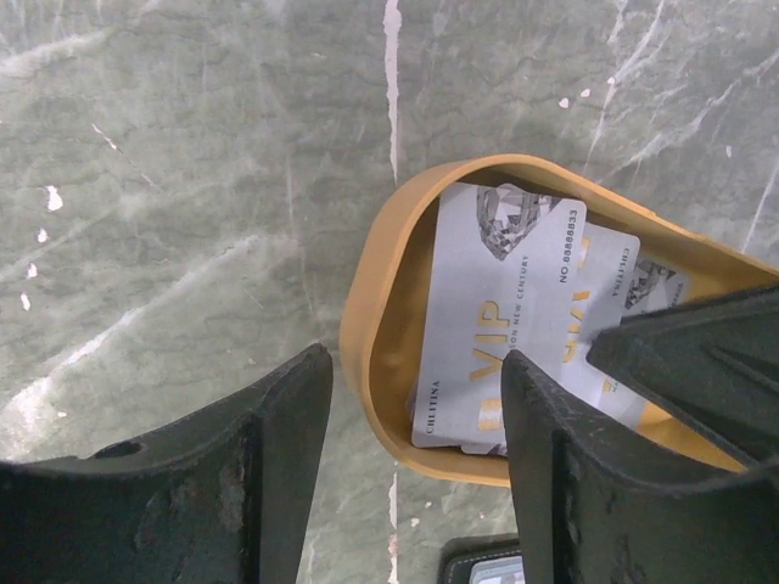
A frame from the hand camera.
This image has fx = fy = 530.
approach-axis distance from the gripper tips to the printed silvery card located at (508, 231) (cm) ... 4
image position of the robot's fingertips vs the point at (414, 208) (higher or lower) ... lower
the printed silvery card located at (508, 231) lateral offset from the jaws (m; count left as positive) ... -0.03
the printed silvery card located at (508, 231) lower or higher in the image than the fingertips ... higher
